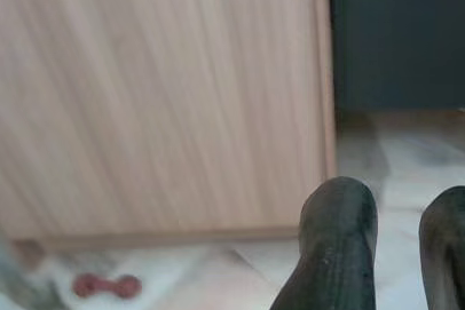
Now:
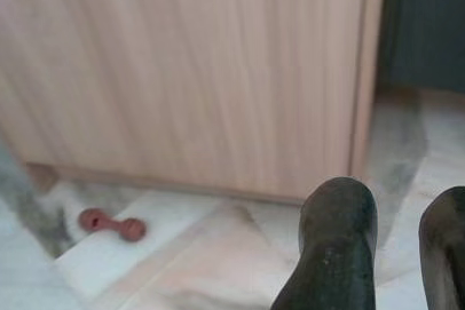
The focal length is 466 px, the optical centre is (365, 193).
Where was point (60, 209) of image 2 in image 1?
[50, 282]
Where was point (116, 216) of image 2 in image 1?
[108, 277]
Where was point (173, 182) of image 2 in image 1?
[161, 234]
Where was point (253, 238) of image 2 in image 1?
[245, 274]
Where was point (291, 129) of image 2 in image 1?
[267, 161]
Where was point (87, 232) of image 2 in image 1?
[82, 298]
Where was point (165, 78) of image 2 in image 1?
[147, 132]
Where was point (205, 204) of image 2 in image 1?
[193, 252]
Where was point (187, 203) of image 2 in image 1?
[175, 254]
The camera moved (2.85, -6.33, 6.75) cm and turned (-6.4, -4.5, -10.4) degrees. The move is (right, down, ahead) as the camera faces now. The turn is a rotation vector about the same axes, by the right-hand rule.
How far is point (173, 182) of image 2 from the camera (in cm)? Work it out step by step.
Same point in image 1: (161, 234)
Lens distortion: small
With the camera's turn undone = (161, 234) rotated by (6.4, 4.5, 10.4) degrees = (204, 149)
Shift in y = 149 - 182 = -33 px
Pixels from centre = 149 - 193 = -44 px
Depth = (focal length · move down - pixels from centre · move ahead) / shift = (466 · (-6.33) - (-44) · 6.75) / (-33) = (-2949.78 - (-297)) / (-33) = -2652.78 / (-33) = 80.4 cm
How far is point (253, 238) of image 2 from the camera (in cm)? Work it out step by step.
Same point in image 1: (245, 274)
Lens distortion: small
With the camera's turn undone = (245, 274) rotated by (6.4, 4.5, 10.4) degrees = (277, 202)
Shift in y = 202 - 238 = -36 px
Pixels from centre = 202 - 193 = 9 px
Depth = (focal length · move down - pixels from centre · move ahead) / shift = (466 · (-6.33) - 9 · 6.75) / (-36) = (-2949.78 - 60.75) / (-36) = -3010.53 / (-36) = 83.6 cm
